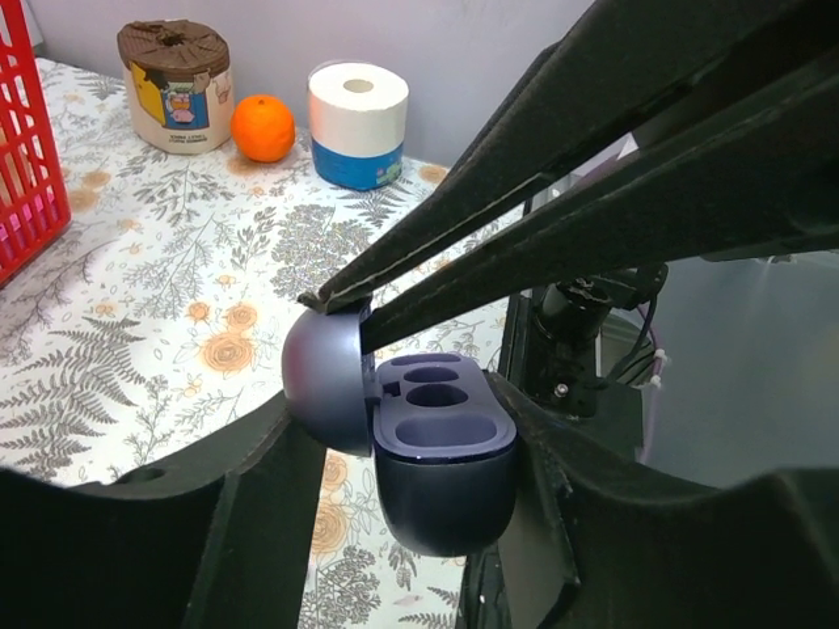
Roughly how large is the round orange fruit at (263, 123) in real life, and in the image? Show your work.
Actual span ≈ 7.7 cm
Edge pixels: (263, 95), (263, 163)
Apparent span = 163 - 95 = 68 px
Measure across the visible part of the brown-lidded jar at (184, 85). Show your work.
Actual span ≈ 11.4 cm
Edge pixels: (127, 91), (230, 82)
Apparent span = sqrt((230 - 127)^2 + (91 - 82)^2) = 103 px
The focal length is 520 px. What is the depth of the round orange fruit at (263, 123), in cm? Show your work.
Distance = focal length * actual span / apparent span = 520 * 7.7 / 68 = 58.9 cm
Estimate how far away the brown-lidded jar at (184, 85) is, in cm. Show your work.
Distance = focal length * actual span / apparent span = 520 * 11.4 / 103 = 57.6 cm
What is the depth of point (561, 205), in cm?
7.5
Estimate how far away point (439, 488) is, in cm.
9.4
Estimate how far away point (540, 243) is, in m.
0.077
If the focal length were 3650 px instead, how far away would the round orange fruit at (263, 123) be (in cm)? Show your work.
Distance = focal length * actual span / apparent span = 3650 * 7.7 / 68 = 413.3 cm
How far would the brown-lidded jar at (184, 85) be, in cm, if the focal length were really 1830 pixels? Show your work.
Distance = focal length * actual span / apparent span = 1830 * 11.4 / 103 = 202.5 cm
